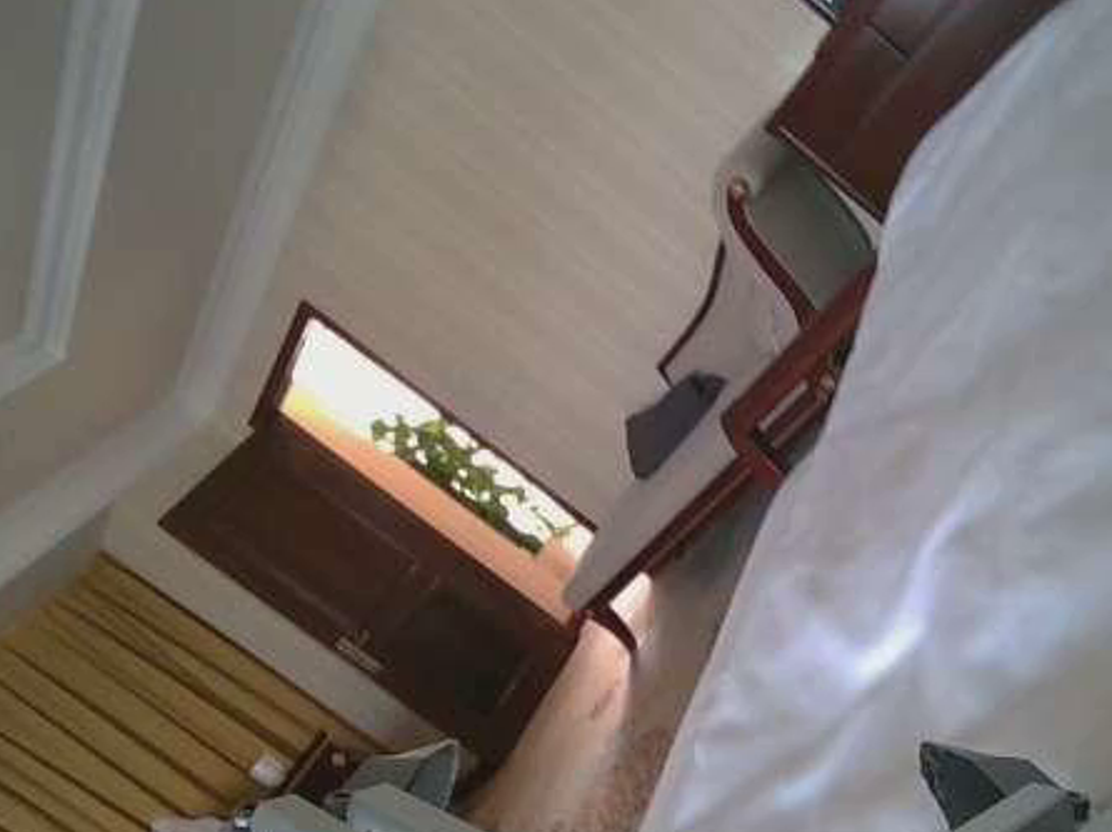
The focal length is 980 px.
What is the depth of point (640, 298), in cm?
382.9
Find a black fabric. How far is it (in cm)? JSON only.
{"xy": [658, 428], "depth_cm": 375.9}
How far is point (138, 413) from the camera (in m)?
4.47
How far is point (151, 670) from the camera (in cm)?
421.5
